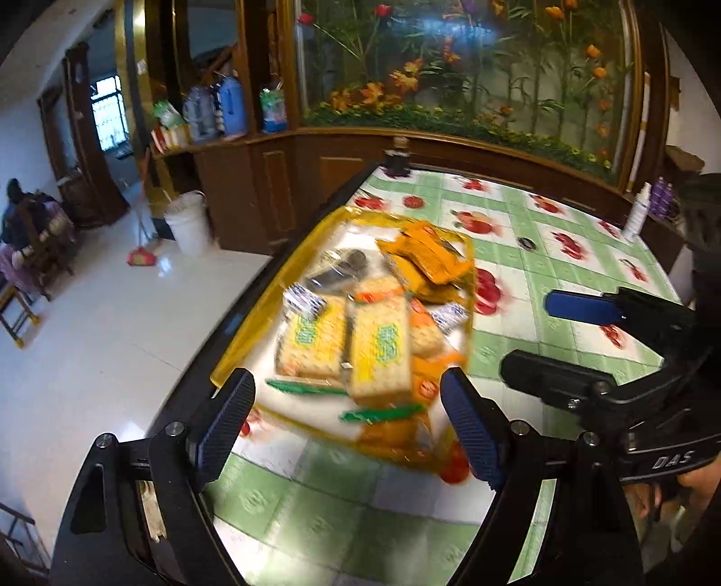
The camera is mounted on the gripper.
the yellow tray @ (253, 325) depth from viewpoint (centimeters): 23.7
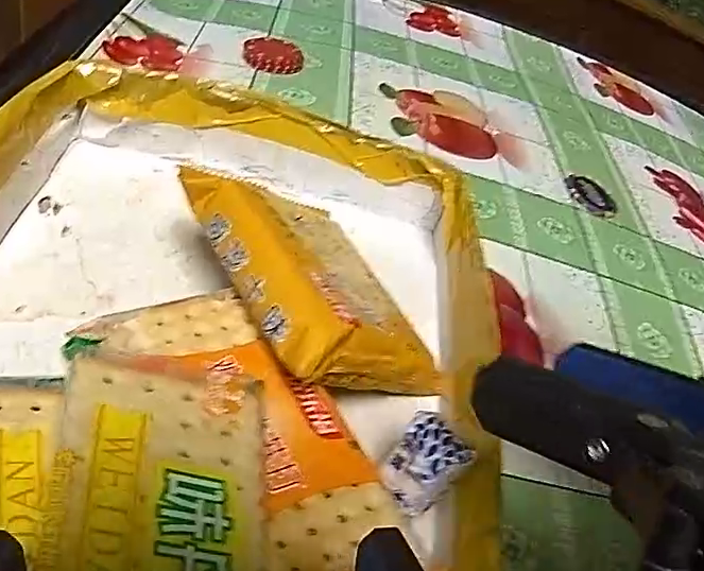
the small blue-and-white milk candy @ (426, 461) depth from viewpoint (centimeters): 18.4
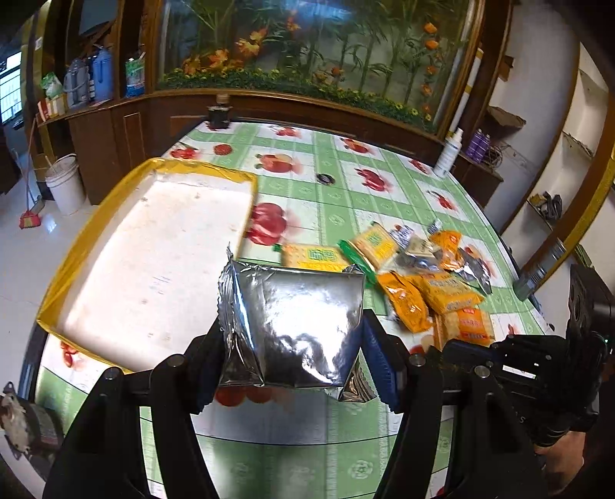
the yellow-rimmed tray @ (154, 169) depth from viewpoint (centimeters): 30.8
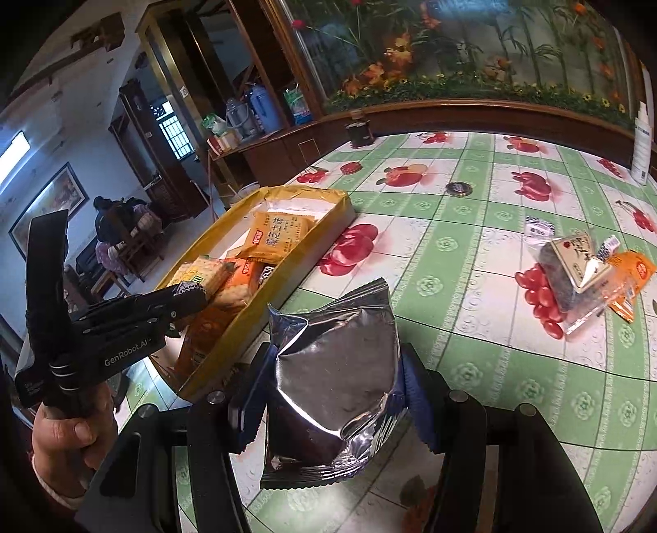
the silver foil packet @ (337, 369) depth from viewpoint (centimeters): 10.0
